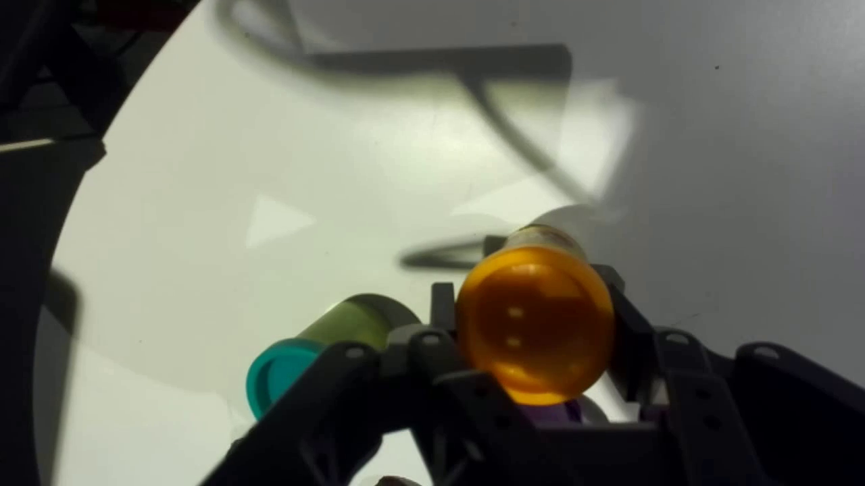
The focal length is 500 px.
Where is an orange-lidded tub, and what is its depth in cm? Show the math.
Position in the image: (537, 327)
Edge pixels: (481, 260), (599, 378)
Size in the image = √((599 − 481)² + (378 − 260)²) = 167 px
Real size ≈ 4.9 cm
Distance from the camera = focal length × real size ÷ size in the image = 500 × 4.9 ÷ 167 = 14.7 cm
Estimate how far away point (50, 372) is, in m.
0.320
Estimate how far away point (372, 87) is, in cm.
19.9
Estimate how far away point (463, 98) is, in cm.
19.1
